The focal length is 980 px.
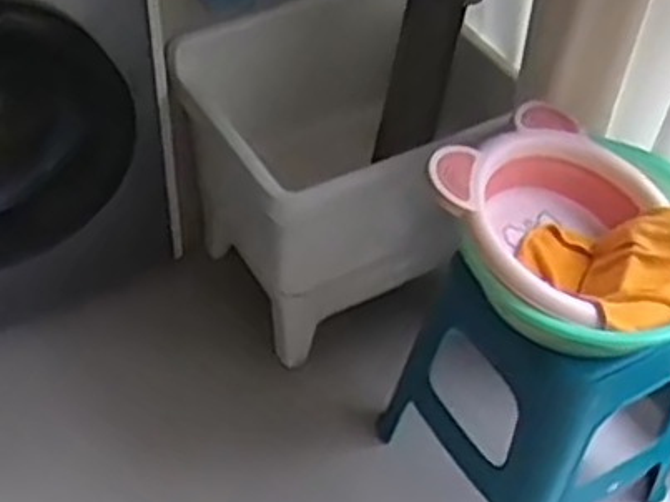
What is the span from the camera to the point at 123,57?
150.2 cm

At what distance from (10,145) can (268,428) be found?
2.078 feet

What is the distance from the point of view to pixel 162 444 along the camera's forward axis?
1.764 meters

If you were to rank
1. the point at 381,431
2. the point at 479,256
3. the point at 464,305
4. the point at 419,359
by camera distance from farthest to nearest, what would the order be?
the point at 381,431, the point at 419,359, the point at 464,305, the point at 479,256

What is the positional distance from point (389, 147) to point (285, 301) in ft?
1.143

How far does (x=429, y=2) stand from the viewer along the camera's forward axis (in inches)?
63.28

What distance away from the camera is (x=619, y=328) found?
1.124 meters

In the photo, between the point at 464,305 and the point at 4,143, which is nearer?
the point at 464,305

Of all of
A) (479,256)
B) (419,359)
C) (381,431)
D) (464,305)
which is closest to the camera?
(479,256)

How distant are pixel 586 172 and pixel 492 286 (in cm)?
26.2

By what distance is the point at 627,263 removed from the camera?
4.052 feet

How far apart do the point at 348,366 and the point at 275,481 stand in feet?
0.772

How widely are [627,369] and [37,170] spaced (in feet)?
3.047

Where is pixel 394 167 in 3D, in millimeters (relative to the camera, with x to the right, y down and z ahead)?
(93, -130, 1524)

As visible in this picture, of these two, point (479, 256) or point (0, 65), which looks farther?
point (0, 65)

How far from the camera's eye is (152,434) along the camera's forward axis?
1767 mm

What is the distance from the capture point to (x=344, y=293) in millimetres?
1621

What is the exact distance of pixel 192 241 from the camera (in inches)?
68.73

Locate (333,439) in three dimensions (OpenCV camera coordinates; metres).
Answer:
(-0.003, 0.320, 1.662)

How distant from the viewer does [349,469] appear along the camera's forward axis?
65.25 inches

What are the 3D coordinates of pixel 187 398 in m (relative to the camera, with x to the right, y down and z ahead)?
(-0.265, 0.263, 1.748)

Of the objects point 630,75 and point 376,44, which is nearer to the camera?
point 630,75

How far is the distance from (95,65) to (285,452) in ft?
2.352
